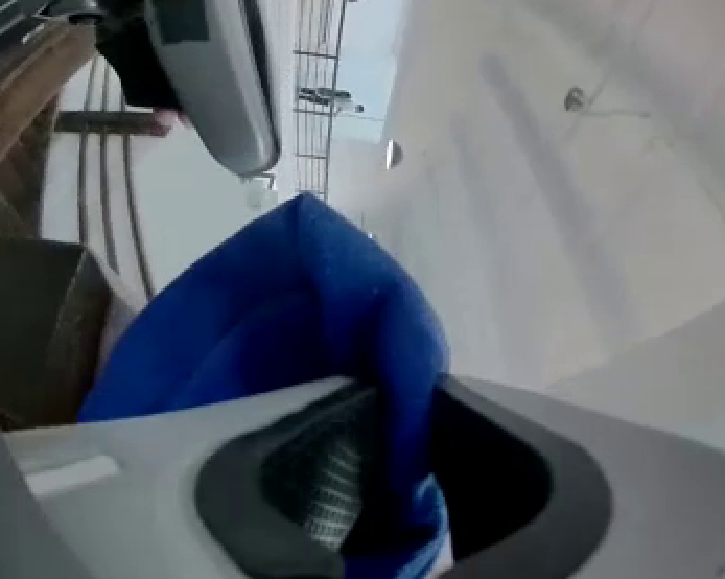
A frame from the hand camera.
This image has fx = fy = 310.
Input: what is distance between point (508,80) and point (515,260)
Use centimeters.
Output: About 226.5 centimeters.
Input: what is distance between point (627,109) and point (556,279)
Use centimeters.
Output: About 165.0 centimeters.
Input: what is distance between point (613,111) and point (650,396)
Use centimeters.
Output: About 246.0 centimeters.
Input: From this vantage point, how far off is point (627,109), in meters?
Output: About 1.683 meters.
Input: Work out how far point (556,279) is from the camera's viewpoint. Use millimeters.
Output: About 2654 millimeters.
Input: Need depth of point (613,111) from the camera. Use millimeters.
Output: About 1819 millimeters.
